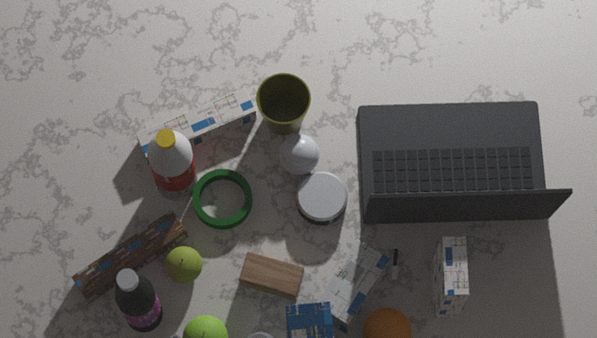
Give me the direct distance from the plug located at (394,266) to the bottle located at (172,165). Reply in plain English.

The segment joining the plug located at (394,266) and the bottle located at (172,165) has a length of 0.4m.

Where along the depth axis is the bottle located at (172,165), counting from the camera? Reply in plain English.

The z-distance from the camera to the bottle located at (172,165) is 2.0m.

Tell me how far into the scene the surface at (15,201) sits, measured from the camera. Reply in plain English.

Along the camera's viewing axis, the surface at (15,201) is 2.2m out.

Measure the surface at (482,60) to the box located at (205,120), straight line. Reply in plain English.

The segment joining the surface at (482,60) and the box located at (205,120) has a length of 0.5m.

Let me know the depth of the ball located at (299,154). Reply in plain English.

From the lens, the ball located at (299,154) is about 2.1m away.

